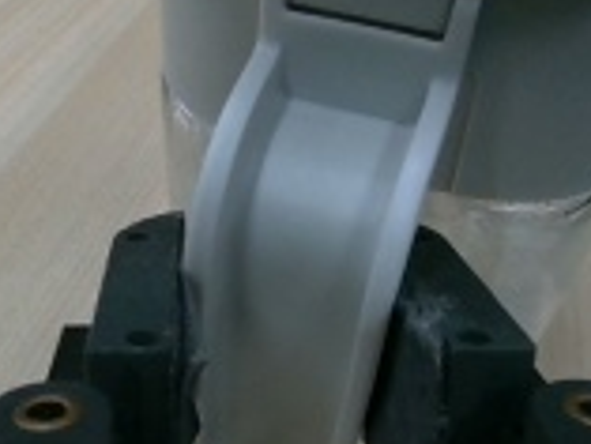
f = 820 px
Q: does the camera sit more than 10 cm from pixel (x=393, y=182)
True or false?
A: false
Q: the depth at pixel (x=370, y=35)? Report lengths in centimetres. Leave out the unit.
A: 7
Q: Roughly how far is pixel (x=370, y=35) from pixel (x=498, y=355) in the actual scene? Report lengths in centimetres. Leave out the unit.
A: 3
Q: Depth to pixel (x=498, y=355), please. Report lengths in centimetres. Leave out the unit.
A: 7
